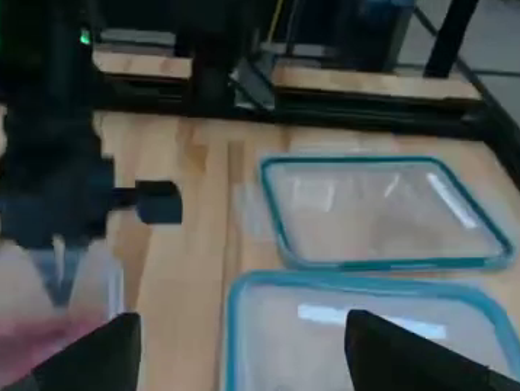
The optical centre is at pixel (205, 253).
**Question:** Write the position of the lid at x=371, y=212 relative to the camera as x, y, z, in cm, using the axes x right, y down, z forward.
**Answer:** (17.8, -4.1, 49.0)

